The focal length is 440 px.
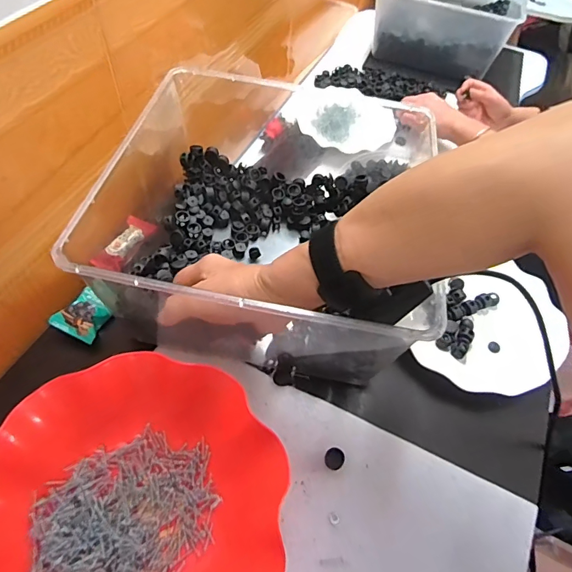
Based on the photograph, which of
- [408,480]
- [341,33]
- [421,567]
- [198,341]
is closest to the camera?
[421,567]

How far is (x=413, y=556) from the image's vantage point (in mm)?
348

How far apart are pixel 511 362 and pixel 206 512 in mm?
329

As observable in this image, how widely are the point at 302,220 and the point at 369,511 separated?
33.1 cm

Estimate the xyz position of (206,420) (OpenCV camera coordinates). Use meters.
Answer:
(-0.067, 0.114, 0.370)

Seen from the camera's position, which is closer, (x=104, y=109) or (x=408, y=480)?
(x=408, y=480)

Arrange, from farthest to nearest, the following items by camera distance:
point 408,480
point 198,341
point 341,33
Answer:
point 341,33 > point 198,341 > point 408,480

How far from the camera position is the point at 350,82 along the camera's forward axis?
2.949ft

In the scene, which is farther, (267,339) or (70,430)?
(267,339)

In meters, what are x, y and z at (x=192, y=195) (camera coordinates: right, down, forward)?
(-0.113, -0.111, 0.532)

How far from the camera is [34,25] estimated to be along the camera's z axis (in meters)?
0.333

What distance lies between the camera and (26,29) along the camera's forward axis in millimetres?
328

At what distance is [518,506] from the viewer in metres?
0.368

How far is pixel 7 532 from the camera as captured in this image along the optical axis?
1.043 feet

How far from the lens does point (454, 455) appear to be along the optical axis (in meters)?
0.427

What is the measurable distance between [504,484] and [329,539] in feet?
0.619

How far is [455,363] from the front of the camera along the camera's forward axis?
0.452 metres

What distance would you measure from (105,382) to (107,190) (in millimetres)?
252

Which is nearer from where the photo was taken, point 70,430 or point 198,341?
point 70,430

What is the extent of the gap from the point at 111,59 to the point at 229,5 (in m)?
0.258

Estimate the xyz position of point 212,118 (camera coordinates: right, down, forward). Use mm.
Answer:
(-134, -304, 793)

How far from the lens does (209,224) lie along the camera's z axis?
535 mm

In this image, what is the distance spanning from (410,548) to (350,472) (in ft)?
0.235
